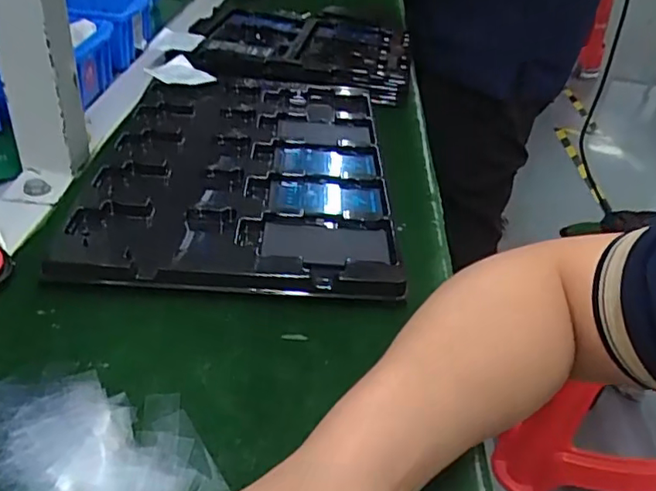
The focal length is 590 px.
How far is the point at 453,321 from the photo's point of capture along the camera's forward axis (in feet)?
0.921

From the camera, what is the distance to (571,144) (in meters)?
2.174

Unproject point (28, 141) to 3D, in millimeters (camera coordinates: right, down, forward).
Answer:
(-227, -79, 451)

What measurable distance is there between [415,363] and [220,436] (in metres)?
0.111

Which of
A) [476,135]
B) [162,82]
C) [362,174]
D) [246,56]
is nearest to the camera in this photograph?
[362,174]

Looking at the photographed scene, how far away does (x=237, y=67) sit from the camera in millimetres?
649

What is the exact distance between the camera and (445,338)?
269 millimetres

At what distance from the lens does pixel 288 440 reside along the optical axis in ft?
0.975

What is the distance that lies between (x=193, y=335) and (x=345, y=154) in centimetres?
23.5

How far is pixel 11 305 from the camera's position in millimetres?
351

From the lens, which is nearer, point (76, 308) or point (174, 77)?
point (76, 308)

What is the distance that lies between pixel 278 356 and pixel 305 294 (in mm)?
45

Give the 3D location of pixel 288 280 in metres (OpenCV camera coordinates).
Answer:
(-0.025, 0.022, 0.368)

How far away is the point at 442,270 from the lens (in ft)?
1.387

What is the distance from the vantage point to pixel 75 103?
0.449 meters

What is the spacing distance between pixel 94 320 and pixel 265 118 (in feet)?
0.868

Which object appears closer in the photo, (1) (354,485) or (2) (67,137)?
(1) (354,485)

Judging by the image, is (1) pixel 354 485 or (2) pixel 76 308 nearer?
(1) pixel 354 485

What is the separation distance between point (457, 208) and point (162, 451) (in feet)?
2.233

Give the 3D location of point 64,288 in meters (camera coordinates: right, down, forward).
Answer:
(-0.160, 0.026, 0.360)

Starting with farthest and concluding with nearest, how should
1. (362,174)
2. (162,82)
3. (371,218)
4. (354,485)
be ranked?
(162,82), (362,174), (371,218), (354,485)

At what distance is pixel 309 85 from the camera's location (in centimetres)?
61.0

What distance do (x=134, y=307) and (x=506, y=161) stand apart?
0.631m
